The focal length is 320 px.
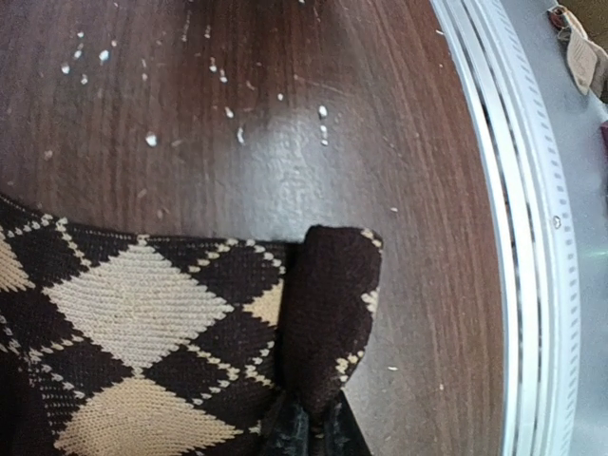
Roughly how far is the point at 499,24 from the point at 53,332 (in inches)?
14.33

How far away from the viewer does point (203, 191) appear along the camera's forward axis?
9.7 centimetres

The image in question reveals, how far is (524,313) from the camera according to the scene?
0.166 meters

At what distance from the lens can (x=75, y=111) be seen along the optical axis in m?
0.080

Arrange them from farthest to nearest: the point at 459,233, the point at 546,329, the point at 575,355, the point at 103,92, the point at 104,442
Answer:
the point at 575,355, the point at 546,329, the point at 459,233, the point at 103,92, the point at 104,442

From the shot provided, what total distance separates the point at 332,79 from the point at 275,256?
8.2cm

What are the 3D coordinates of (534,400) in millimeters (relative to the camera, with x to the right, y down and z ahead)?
(155, 114, 167)

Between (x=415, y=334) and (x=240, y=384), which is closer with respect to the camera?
(x=240, y=384)

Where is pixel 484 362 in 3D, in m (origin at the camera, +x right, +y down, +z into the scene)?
(0.092, 0.066, 0.145)

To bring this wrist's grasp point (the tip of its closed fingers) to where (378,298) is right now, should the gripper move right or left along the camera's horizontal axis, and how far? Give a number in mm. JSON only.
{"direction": "right", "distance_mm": 24}

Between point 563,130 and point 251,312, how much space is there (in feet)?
1.095

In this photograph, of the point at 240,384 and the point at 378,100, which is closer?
the point at 240,384

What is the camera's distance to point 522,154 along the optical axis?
0.187 m

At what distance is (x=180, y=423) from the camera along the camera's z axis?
73 mm

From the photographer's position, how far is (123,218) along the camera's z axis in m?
0.085

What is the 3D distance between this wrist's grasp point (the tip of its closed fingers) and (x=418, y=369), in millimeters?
55

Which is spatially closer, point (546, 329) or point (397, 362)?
point (397, 362)

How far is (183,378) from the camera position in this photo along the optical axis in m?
0.076

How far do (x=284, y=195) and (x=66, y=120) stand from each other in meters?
0.080

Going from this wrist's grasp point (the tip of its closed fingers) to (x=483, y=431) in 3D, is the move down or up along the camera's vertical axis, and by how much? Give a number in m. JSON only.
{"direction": "down", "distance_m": 0.058}

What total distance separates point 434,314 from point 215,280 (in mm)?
96

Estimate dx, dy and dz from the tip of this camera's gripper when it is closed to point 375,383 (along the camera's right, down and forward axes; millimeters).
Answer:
(24, 4, 22)

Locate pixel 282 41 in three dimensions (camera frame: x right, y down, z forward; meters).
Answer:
(-0.012, -0.082, 0.116)

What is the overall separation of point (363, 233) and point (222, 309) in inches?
1.78

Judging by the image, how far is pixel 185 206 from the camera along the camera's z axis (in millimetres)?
94

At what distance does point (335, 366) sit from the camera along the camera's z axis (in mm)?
79

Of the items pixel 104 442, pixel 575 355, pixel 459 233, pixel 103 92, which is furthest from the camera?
pixel 575 355
